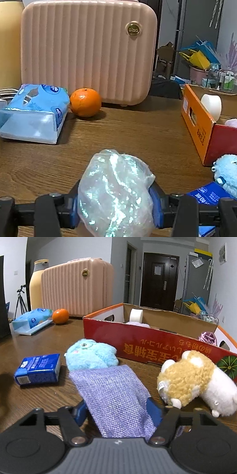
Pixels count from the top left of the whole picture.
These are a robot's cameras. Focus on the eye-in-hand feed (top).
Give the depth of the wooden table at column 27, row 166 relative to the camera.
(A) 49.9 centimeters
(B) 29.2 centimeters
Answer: B
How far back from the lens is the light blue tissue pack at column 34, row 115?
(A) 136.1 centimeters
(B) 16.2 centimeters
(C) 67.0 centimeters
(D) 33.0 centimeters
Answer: D
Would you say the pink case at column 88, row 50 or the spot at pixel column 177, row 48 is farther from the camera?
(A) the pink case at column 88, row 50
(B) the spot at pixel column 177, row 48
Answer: B
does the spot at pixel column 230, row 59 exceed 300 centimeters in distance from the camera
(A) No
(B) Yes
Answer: A
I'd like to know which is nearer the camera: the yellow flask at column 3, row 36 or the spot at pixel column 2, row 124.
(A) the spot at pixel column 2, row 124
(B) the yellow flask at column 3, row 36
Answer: A
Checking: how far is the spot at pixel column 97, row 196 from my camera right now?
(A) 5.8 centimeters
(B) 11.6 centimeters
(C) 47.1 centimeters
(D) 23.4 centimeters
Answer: B
